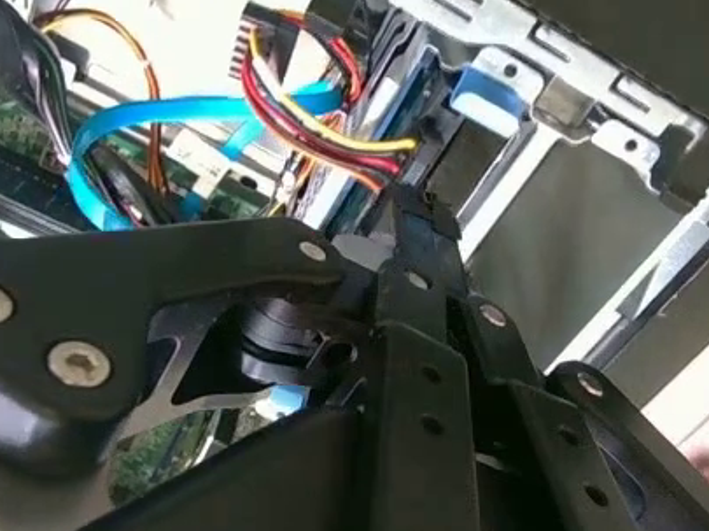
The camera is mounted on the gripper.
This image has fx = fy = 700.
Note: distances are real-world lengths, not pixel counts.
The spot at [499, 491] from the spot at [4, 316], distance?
6.1 centimetres
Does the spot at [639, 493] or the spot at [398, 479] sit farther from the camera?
the spot at [639, 493]
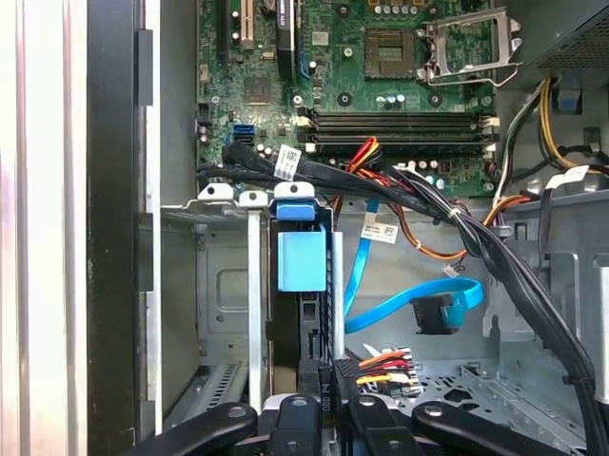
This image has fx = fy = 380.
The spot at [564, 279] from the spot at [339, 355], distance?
16.6 centimetres
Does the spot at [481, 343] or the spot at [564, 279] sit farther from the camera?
the spot at [481, 343]
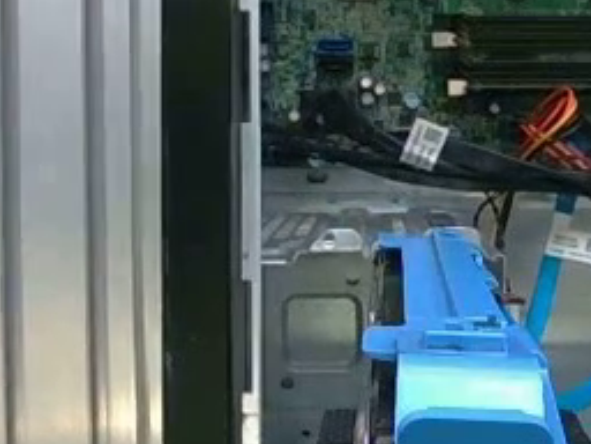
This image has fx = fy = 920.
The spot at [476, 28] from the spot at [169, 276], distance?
19.9 centimetres
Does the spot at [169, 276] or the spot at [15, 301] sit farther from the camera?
the spot at [15, 301]
